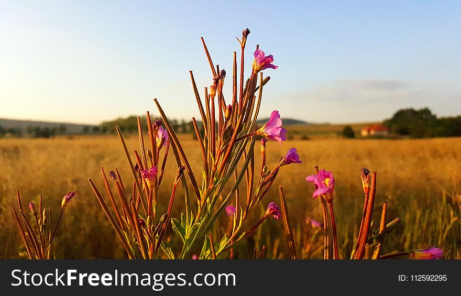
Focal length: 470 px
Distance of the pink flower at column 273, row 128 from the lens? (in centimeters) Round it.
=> 31 cm
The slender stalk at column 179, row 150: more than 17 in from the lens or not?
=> No
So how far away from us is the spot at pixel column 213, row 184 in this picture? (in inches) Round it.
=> 13 in
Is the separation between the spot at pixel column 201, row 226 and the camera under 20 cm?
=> No
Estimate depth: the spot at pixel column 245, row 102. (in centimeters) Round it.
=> 32 cm
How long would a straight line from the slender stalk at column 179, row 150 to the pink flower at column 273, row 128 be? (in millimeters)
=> 69 mm
